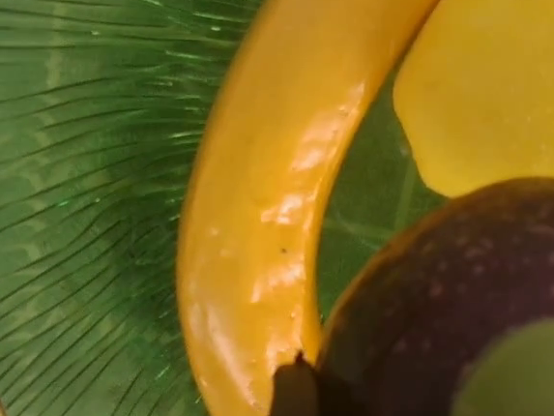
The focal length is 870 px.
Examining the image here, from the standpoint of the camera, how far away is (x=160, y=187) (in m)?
0.227

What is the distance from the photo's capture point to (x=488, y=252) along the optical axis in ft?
0.317

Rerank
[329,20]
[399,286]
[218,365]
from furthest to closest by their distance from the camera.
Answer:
[218,365] > [329,20] > [399,286]

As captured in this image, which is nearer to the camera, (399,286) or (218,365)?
(399,286)

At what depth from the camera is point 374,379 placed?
0.096m

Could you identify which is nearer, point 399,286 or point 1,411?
point 399,286

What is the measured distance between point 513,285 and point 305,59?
0.299 feet

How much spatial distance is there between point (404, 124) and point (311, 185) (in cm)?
2.2

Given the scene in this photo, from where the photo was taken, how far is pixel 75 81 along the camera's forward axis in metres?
0.212

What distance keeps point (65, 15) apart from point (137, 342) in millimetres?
87

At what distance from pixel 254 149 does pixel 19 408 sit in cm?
8.9

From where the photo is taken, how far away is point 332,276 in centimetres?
23.0

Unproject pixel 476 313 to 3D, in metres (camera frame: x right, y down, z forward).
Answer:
(0.021, 0.011, 0.092)

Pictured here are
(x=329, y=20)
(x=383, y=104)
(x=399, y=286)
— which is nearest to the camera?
(x=399, y=286)

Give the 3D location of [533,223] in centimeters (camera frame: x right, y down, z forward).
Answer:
(2.8, 0.2, 9.8)

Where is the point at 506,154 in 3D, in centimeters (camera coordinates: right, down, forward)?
(4.3, -1.0, 16.8)

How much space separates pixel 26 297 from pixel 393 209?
0.095 metres

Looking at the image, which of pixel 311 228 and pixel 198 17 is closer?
pixel 311 228

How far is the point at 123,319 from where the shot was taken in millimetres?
231

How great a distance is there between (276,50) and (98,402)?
0.352 ft

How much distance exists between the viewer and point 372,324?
10.1cm

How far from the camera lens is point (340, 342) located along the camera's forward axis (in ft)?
0.345

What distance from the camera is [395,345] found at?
96 mm
